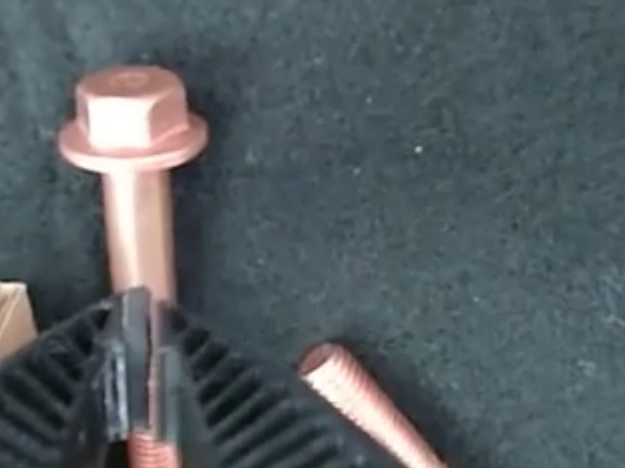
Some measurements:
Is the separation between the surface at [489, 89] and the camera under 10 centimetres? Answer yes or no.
No
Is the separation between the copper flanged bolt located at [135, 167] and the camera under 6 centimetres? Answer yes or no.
No
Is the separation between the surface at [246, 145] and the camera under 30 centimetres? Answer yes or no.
Yes
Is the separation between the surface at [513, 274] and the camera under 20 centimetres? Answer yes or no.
Yes
